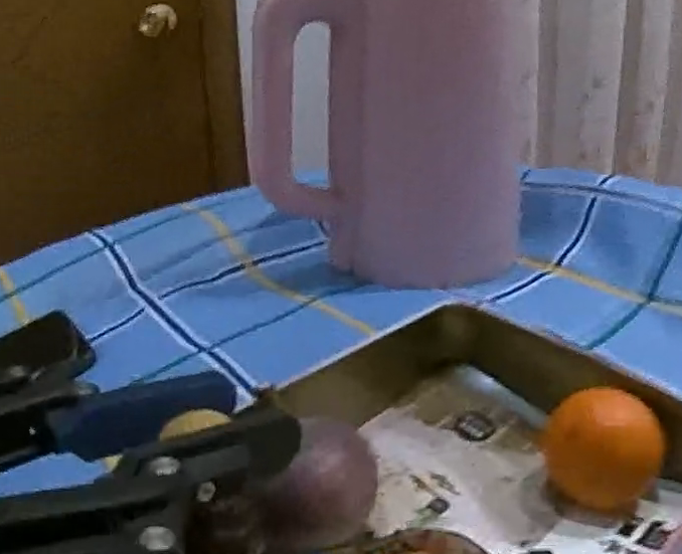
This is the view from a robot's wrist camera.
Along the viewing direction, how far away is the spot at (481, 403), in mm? It's 279 millimeters away.
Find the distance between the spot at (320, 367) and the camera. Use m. The spot at (320, 367) sits about 0.241 meters away.
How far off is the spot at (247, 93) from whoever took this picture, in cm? Roughly 106.7 centimeters from the viewpoint.
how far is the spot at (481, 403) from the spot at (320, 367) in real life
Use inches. The distance is about 3.4 inches.
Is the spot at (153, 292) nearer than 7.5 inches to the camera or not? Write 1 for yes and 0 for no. 0
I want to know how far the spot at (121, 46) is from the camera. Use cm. Close to 96.5 centimeters.
